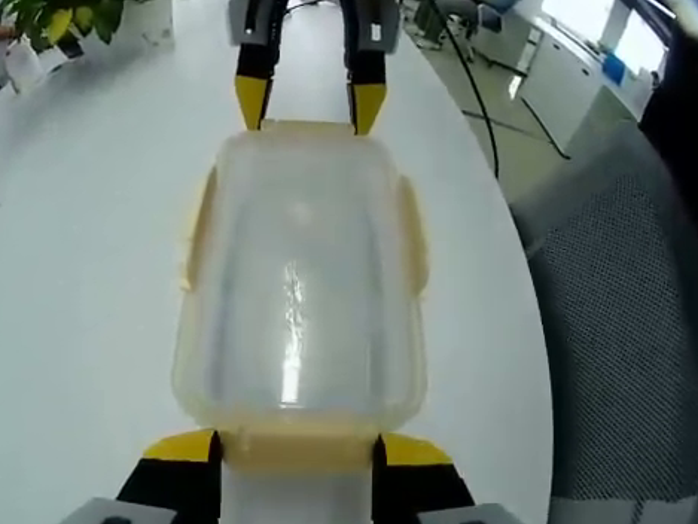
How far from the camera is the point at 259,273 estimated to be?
18.8 cm

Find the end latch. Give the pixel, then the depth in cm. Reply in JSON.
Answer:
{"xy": [296, 441], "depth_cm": 10.0}

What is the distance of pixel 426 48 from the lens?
245.3 centimetres

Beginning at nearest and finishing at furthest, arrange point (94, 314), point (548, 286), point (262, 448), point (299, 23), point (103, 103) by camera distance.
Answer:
point (262, 448)
point (94, 314)
point (548, 286)
point (103, 103)
point (299, 23)

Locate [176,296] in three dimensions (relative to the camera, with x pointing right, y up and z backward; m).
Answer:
(-0.120, -0.023, -0.195)

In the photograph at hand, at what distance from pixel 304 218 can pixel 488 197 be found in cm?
20.2

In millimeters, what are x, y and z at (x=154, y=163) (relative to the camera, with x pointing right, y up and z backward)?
(-185, 102, -255)

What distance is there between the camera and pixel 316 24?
499 mm

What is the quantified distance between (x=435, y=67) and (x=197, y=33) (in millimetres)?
2368

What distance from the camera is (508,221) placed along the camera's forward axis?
0.29 metres

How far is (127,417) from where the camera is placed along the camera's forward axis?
0.485 ft

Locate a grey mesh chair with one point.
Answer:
(631,322)

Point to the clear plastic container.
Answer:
(296, 277)

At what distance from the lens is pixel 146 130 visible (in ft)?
0.92

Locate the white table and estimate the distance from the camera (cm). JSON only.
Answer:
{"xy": [36, 307], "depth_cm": 16.5}

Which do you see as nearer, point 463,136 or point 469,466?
point 469,466

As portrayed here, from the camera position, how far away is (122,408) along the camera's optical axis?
0.491 ft

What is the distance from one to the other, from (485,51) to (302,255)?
370.4 centimetres

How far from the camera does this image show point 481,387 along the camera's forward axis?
0.20 metres

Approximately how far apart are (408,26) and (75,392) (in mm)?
3665

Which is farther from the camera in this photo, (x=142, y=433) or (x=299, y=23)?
(x=299, y=23)
